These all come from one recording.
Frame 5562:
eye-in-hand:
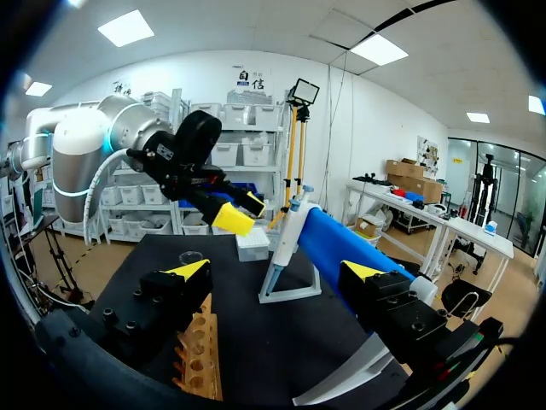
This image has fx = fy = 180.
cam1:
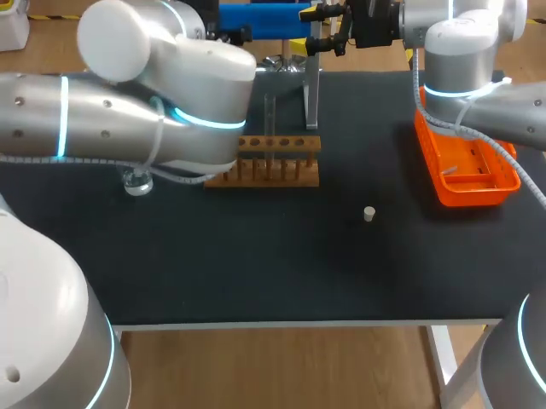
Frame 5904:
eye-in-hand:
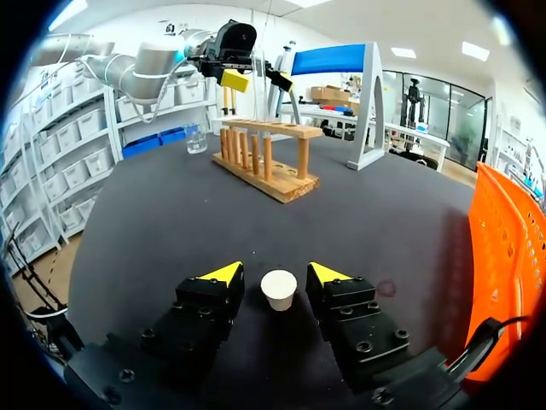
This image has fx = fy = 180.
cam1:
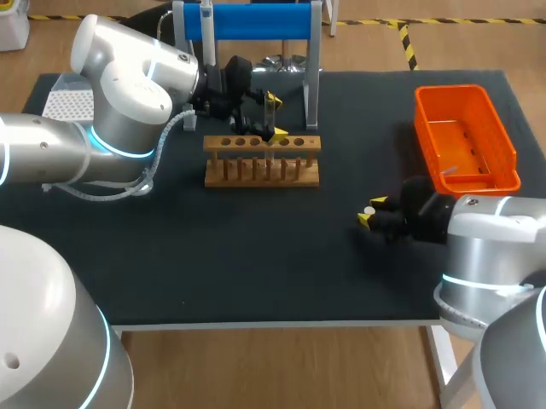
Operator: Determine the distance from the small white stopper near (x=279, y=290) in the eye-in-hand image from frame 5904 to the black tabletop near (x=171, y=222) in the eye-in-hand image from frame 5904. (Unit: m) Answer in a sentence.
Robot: The Euclidean distance from the small white stopper near (x=279, y=290) in the eye-in-hand image from frame 5904 to the black tabletop near (x=171, y=222) in the eye-in-hand image from frame 5904 measures 0.16 m.
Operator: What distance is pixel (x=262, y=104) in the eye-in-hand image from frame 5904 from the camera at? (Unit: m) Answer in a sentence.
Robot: The depth of pixel (x=262, y=104) in the eye-in-hand image from frame 5904 is 0.25 m.
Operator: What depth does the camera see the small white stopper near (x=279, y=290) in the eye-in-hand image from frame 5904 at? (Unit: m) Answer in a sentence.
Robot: The camera sees the small white stopper near (x=279, y=290) in the eye-in-hand image from frame 5904 at a depth of 0.09 m.
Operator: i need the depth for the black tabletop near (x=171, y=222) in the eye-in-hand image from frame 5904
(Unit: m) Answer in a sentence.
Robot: The camera sees the black tabletop near (x=171, y=222) in the eye-in-hand image from frame 5904 at a depth of 0.19 m.
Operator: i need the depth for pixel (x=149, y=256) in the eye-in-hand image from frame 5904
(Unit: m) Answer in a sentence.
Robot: Pixel (x=149, y=256) in the eye-in-hand image from frame 5904 sits 0.14 m from the camera.
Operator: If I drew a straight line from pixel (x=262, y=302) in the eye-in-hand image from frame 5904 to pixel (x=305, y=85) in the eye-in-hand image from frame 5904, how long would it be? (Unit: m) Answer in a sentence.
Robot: From pixel (x=262, y=302) in the eye-in-hand image from frame 5904 to pixel (x=305, y=85) in the eye-in-hand image from frame 5904 it is 3.73 m.
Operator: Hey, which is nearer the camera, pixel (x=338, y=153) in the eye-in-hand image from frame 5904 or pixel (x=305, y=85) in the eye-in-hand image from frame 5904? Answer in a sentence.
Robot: In the depth comparison of pixel (x=338, y=153) in the eye-in-hand image from frame 5904 and pixel (x=305, y=85) in the eye-in-hand image from frame 5904, the closer one is pixel (x=338, y=153) in the eye-in-hand image from frame 5904.
